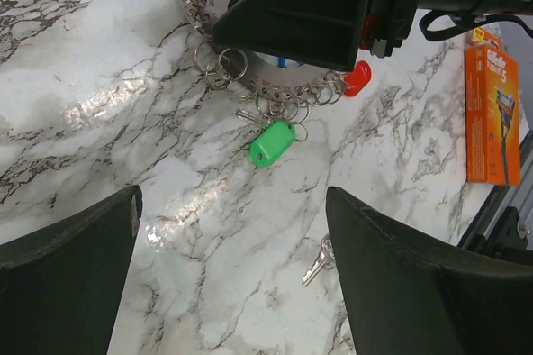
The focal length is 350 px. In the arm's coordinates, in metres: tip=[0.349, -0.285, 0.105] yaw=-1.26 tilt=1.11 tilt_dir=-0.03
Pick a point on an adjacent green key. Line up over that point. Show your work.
Adjacent green key: pixel (267, 148)
Going straight down, the gripper lands at: (160, 195)
Error right in the image ≈ 0.078 m
Error up in the image ≈ 0.034 m
Image right, in the arm's axes = (cos(yaw), sin(yaw)) = (cos(-1.26), sin(-1.26)) = (0.306, -0.952)
Image up, in the arm's axes = (-sin(yaw), cos(yaw)) = (0.952, 0.306)
Move = error right · image right + error up · image up = 0.078 · (0.306, -0.952) + 0.034 · (0.952, 0.306) = (0.056, -0.064) m
New position = tip + move = (0.349, -0.285) + (0.056, -0.064) = (0.405, -0.349) m
Distance to move = √(0.056² + (-0.064)²) = 0.085 m
Lined up before the move (within 0.02 m)? 0.085 ≥ 0.02, so no
